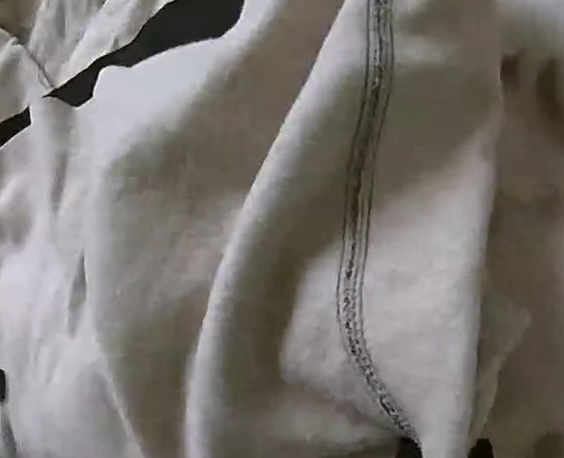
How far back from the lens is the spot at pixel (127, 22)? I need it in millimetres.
Approximately 247 mm.

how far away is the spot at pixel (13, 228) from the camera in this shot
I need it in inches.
Approximately 10.7 in.

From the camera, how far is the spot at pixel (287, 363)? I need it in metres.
Approximately 0.133 m.

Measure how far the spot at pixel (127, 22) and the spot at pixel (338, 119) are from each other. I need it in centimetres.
Approximately 17.2 cm.

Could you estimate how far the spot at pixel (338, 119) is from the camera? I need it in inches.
Approximately 4.9 in.

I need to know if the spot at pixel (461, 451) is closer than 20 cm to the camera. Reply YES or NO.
YES.

